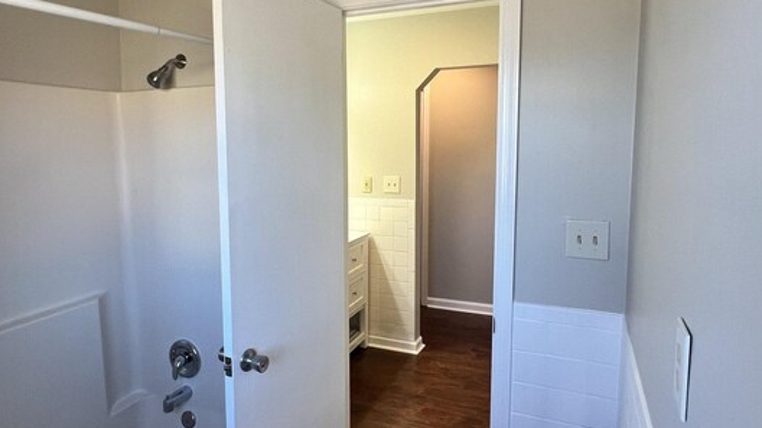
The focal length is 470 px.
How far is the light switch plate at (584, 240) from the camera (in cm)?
144.9
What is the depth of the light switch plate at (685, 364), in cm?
68.2
